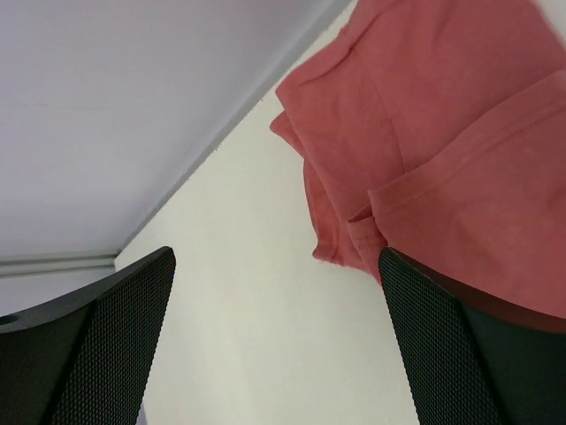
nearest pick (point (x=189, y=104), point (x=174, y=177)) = point (x=189, y=104)
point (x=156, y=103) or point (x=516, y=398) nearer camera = point (x=516, y=398)
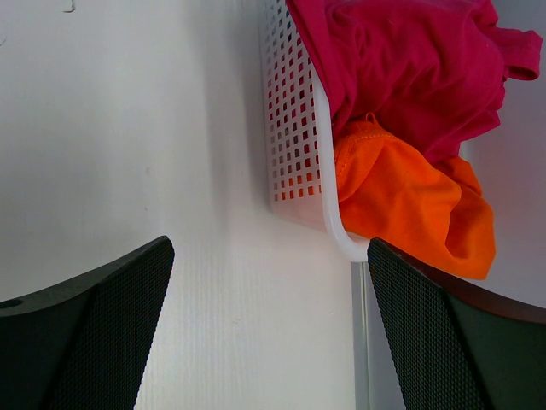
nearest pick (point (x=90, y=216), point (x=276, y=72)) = point (x=90, y=216)
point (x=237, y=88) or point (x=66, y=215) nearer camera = point (x=66, y=215)
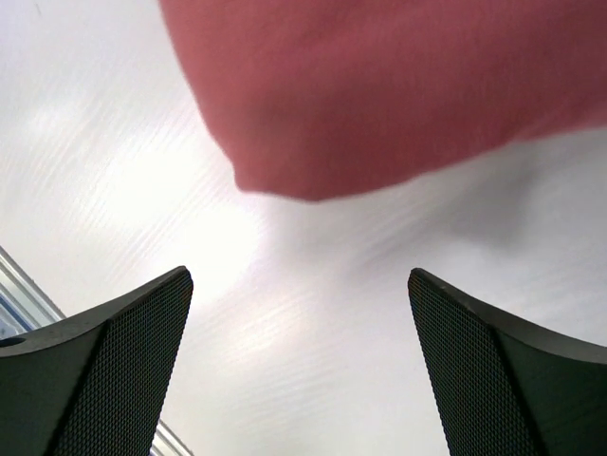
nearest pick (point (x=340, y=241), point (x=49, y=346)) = point (x=49, y=346)
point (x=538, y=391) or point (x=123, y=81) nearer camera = point (x=538, y=391)
